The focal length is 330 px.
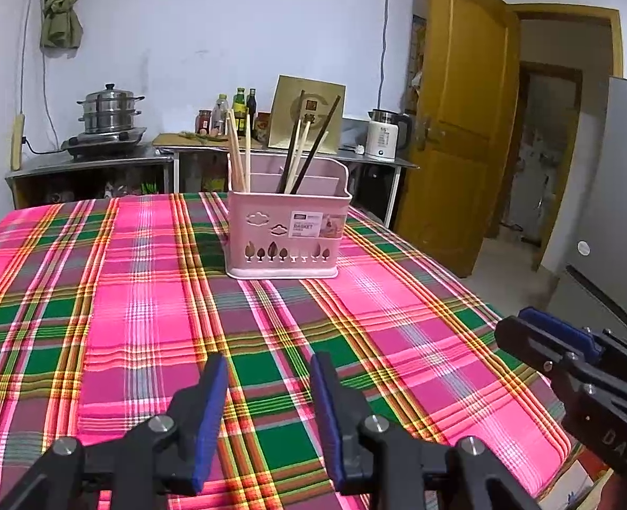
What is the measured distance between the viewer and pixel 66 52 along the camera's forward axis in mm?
1061

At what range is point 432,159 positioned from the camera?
5.313 ft

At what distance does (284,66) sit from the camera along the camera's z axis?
1524 mm

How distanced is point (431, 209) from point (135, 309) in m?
1.734

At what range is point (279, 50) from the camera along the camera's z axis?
4.847 ft

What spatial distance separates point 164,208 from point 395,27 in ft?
6.001

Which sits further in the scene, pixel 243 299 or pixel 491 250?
pixel 491 250

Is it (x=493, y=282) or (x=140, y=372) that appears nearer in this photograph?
(x=140, y=372)

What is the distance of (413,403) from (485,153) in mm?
1961

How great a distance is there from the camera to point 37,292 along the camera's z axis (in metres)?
0.285

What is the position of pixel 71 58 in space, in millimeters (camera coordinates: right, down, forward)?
(-1167, -1052, 1091)

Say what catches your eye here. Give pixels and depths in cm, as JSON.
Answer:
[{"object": "ochre door", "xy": [456, 114], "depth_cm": 155.7}, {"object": "plaid tablecloth", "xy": [144, 295], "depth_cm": 32.6}, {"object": "pink basket", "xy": [286, 242], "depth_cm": 39.6}, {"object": "back counter", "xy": [101, 161], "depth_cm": 100.2}, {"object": "steel steamer pot", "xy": [110, 112], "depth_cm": 107.2}]

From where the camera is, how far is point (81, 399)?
7.45 inches

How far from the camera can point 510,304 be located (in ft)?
6.450

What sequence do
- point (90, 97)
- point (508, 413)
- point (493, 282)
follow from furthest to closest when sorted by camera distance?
1. point (493, 282)
2. point (90, 97)
3. point (508, 413)

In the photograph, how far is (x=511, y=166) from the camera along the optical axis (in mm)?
2930

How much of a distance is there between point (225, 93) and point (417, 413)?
166.1 centimetres

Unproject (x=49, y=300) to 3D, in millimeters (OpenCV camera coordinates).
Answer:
(-297, 48, 278)
